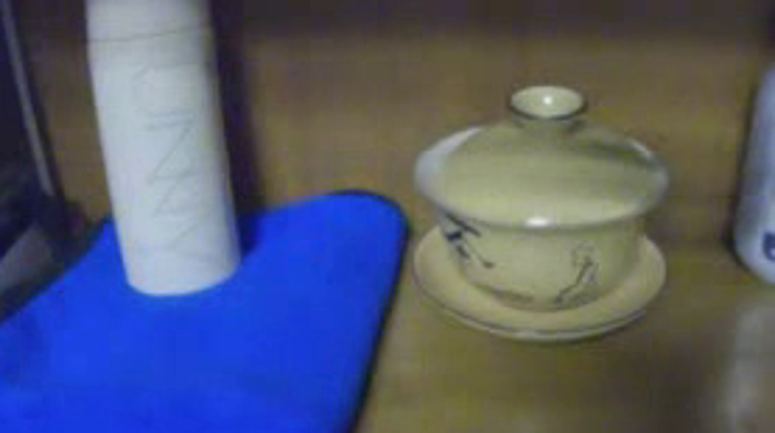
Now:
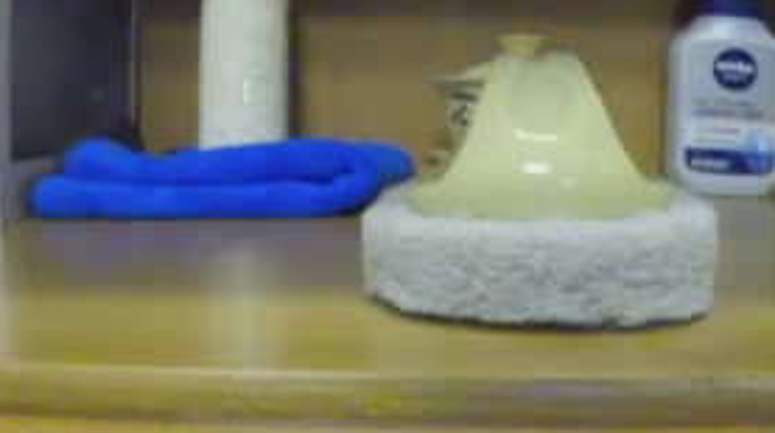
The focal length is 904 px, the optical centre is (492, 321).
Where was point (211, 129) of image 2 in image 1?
[131, 251]
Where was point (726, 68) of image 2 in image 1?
out of view
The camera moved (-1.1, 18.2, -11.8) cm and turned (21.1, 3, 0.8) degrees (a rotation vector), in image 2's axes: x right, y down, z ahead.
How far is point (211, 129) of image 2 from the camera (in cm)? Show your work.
Match in image 1: (131, 251)
Lens distortion: too large to triangulate
Estimated depth ≈ 40.1 cm
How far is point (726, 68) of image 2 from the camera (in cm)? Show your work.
Match in image 1: out of view, so can't triangulate
Estimated depth ≈ 41.6 cm
